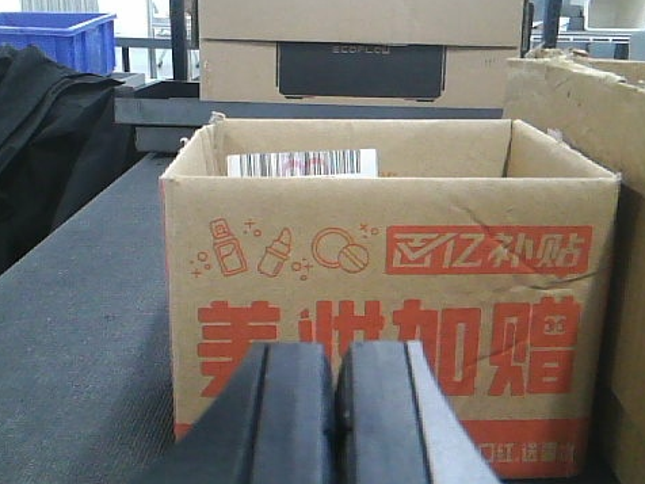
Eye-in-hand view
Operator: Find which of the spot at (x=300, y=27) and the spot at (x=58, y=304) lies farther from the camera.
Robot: the spot at (x=300, y=27)
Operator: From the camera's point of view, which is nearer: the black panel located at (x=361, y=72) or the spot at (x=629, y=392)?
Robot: the spot at (x=629, y=392)
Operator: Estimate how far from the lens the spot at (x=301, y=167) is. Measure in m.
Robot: approximately 0.410 m
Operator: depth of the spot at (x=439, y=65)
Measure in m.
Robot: approximately 0.930 m
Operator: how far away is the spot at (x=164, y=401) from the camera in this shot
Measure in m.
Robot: approximately 0.383 m
